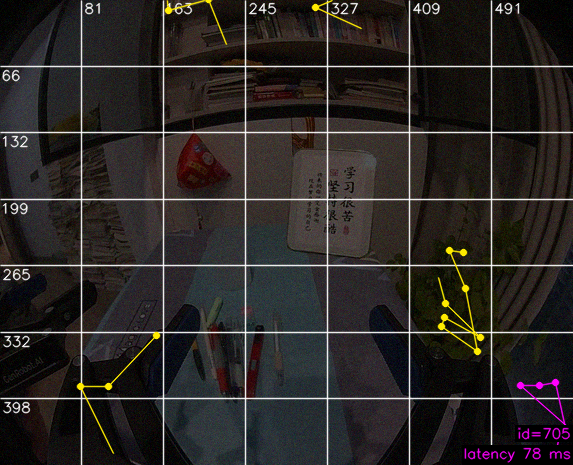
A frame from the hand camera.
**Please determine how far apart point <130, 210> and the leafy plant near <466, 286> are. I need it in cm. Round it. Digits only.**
125

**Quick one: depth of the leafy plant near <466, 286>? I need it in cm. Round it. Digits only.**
48

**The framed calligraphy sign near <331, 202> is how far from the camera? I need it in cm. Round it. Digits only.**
48

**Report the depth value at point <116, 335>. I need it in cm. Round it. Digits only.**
29

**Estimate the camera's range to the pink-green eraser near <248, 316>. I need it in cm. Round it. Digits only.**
34

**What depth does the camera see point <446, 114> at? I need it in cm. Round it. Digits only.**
51

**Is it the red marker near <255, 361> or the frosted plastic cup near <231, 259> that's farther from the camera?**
frosted plastic cup

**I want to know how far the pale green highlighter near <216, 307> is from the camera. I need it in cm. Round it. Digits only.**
35

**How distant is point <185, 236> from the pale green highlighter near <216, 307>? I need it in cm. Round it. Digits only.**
34

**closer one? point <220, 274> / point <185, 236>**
point <220, 274>

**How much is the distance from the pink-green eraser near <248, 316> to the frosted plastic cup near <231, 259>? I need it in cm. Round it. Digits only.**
10

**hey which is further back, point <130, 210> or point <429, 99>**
point <130, 210>

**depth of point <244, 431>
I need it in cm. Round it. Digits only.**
18

